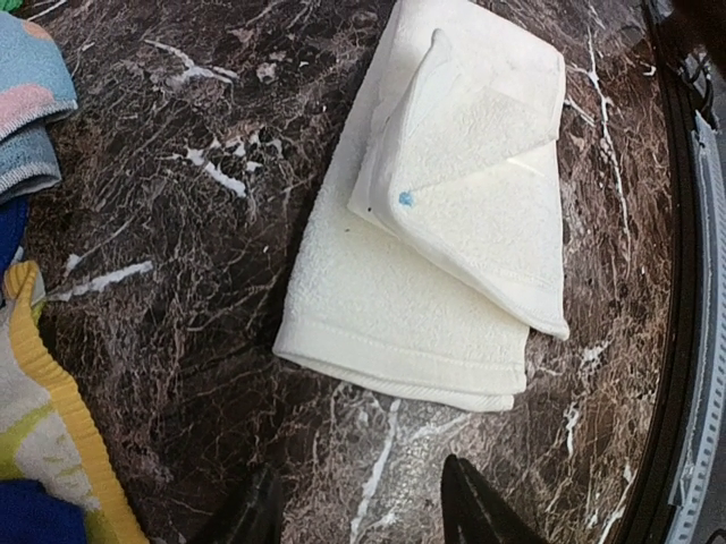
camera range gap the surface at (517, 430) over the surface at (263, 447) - 2.9 cm
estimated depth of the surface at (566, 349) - 19.9 cm
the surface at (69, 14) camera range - 17.6 cm
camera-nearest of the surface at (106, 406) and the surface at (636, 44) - the surface at (106, 406)
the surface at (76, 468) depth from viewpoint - 12.3 cm
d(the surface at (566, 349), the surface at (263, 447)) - 17.1 cm
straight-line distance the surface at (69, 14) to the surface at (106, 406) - 25.5 cm
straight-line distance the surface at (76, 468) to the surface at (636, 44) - 64.8 cm
